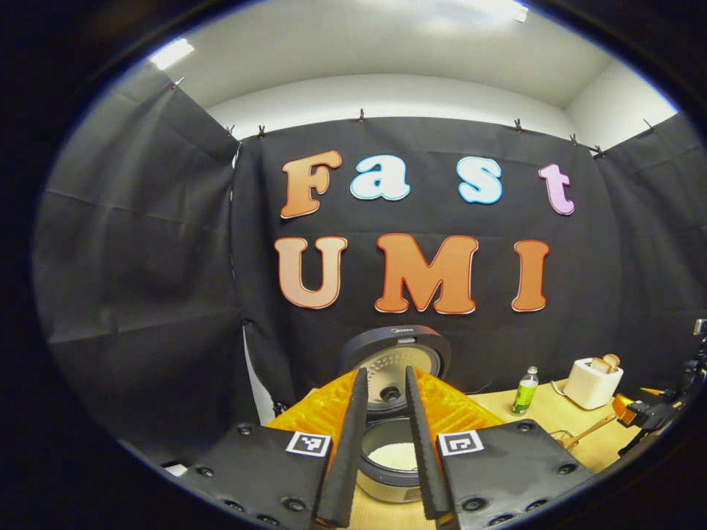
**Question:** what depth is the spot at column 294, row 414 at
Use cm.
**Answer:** 8.3cm

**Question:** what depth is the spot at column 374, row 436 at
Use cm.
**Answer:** 39.1cm

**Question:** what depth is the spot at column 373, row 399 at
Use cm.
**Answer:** 41.8cm

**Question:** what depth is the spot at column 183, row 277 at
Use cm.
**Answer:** 70.5cm

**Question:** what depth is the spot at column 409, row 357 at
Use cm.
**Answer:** 39.8cm

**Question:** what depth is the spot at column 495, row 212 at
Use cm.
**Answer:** 73.0cm

